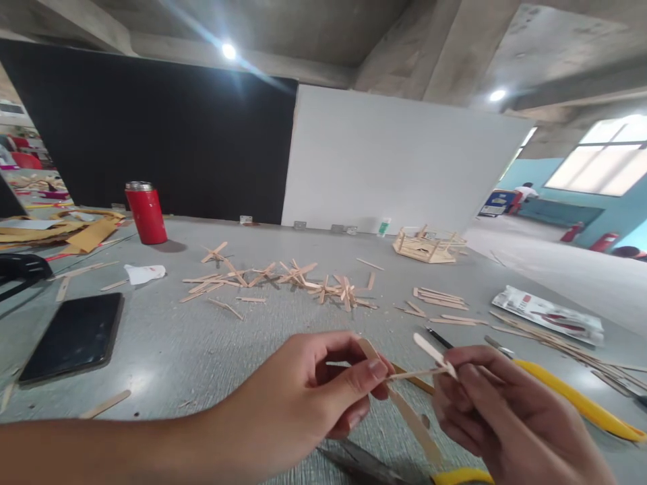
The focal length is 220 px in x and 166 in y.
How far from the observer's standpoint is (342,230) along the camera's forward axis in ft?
3.001

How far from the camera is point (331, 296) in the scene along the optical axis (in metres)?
0.478

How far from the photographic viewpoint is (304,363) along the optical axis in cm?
15.0

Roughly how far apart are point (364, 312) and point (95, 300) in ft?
1.604

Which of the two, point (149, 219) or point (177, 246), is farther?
point (177, 246)

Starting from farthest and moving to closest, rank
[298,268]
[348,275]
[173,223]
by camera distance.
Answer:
[173,223] → [348,275] → [298,268]

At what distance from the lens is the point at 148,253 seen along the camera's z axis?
20.83 inches

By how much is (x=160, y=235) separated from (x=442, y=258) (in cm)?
87.9

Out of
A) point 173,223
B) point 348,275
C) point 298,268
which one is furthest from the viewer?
point 173,223

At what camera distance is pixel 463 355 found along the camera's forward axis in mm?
180

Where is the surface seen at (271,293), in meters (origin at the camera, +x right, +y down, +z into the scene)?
(-0.110, 0.143, 0.455)

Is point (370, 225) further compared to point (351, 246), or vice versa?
point (370, 225)

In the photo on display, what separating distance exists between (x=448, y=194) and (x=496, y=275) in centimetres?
41.2

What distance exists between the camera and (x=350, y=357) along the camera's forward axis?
186 millimetres

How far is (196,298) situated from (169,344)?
0.113m

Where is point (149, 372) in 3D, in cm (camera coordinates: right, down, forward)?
(-22.0, 21.7, 25.8)

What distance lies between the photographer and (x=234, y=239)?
0.695 meters

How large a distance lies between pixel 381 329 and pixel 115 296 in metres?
0.482

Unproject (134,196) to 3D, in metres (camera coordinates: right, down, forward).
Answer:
(-0.457, -0.148, 0.486)

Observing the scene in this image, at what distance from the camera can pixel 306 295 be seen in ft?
1.531

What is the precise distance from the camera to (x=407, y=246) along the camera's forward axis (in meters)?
0.815

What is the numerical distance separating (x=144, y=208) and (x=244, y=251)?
0.289 m

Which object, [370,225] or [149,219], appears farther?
[370,225]
